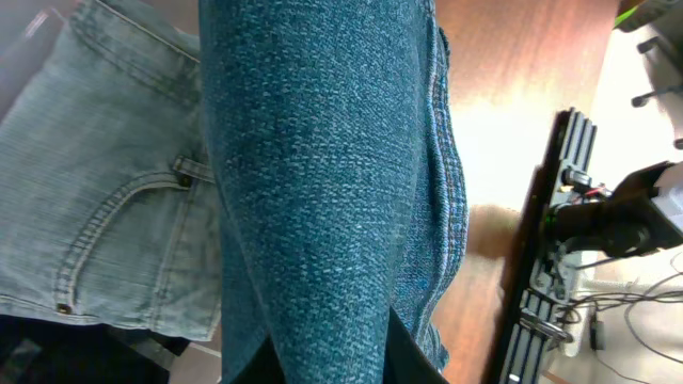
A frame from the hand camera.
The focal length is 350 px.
The jeans at (320,213) appear at a camera distance of 2.7 inches.
From where the picture was taken, the spot at pixel (602,252) is about 16.6 inches away.
The estimated depth of the spot at pixel (633,201) from the camera is 14.3 inches.
The actual distance between the spot at pixel (257,244) and the spot at pixel (602,252) is close to 19.3 inches.
The image puts the spot at pixel (134,201) at a depth of 9.3 inches.
In the real scene, the jeans at (320,213) and the pocket at (107,213) are separated by 8.8 inches, point to point.
